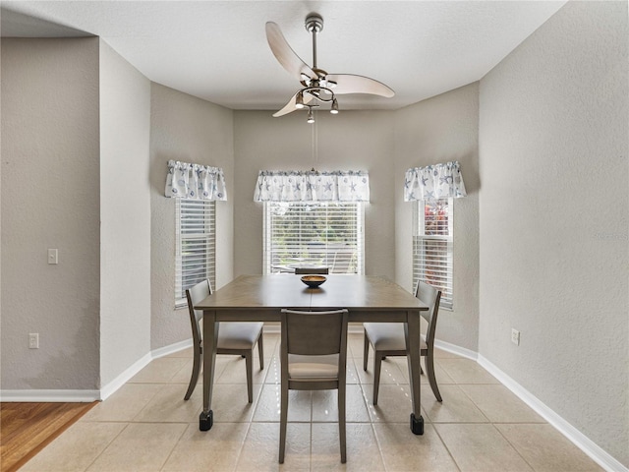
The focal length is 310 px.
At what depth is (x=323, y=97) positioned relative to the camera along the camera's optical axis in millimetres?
3377

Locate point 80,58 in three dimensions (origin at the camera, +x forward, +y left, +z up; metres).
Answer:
(2.35, 1.78, 1.34)

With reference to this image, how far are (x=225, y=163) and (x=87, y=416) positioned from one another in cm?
268

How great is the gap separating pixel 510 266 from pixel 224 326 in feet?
7.77

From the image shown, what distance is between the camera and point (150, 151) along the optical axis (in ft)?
10.1

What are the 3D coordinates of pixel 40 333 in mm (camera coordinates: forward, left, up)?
(2332, 2057, -735)

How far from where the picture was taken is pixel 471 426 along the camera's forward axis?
79.9 inches

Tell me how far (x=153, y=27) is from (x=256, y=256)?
240 centimetres

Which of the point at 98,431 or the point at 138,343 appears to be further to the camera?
the point at 138,343

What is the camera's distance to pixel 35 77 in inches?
91.7

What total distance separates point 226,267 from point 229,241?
1.05ft

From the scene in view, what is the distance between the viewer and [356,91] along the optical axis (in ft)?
7.26

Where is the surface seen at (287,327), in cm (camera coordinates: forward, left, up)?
(171, 15, -51)

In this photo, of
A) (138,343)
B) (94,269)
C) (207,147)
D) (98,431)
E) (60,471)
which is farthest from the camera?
(207,147)

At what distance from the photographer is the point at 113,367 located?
2.50 meters

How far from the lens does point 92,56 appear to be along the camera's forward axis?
236cm

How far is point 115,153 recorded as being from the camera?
255 cm

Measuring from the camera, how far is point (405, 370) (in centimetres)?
282

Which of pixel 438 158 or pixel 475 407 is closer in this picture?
pixel 475 407

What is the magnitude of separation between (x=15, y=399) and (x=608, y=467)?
3.87 m

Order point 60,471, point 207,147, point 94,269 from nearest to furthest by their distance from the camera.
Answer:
point 60,471
point 94,269
point 207,147

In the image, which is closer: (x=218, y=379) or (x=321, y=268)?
(x=218, y=379)

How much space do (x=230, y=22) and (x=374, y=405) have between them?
293cm
